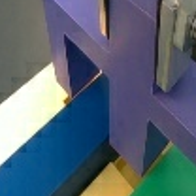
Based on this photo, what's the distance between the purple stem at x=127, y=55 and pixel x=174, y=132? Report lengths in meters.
0.038 m.
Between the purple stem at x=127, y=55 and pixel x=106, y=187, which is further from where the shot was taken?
Pixel x=106, y=187.
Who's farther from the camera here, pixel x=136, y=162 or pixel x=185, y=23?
Pixel x=136, y=162.
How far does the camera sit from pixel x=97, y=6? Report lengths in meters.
0.181 m.
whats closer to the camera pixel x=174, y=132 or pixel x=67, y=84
Pixel x=174, y=132.
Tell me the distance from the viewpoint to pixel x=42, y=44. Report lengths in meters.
0.376 m.
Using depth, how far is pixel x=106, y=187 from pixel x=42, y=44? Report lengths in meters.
0.200 m.
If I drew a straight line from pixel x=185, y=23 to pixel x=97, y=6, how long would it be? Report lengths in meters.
0.082 m.
